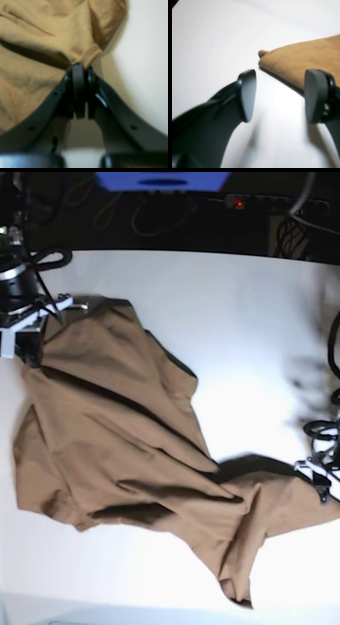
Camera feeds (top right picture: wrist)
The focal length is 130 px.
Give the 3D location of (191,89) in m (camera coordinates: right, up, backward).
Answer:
(-0.099, -0.009, -0.224)

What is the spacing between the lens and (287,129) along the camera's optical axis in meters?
0.135

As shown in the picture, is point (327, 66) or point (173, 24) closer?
point (327, 66)

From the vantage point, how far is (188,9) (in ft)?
1.269

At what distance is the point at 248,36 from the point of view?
248 millimetres

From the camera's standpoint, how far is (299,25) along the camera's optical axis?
8.59 inches

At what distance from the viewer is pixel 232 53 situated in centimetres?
23.7

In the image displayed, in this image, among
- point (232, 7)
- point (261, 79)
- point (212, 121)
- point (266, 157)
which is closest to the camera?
point (212, 121)

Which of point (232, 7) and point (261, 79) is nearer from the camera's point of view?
point (261, 79)

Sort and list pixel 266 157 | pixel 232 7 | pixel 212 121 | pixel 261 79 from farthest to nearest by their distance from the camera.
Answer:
pixel 232 7
pixel 261 79
pixel 266 157
pixel 212 121

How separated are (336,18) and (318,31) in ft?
0.145

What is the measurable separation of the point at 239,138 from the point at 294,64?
0.368 ft

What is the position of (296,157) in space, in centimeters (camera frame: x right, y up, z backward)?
(3.9, -7.3, -11.8)

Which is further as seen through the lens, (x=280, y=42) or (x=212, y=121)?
(x=280, y=42)

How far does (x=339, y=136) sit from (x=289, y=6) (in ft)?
0.893

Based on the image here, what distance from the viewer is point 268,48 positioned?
21.2 cm

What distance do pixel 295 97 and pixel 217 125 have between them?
10.4 centimetres

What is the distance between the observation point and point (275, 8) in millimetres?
271

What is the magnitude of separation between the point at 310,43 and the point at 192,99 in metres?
0.194

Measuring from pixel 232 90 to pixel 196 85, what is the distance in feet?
0.523

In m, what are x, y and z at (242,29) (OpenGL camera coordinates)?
(-0.025, 0.109, -0.267)

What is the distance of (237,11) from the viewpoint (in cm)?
31.3

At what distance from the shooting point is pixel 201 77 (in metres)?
0.231
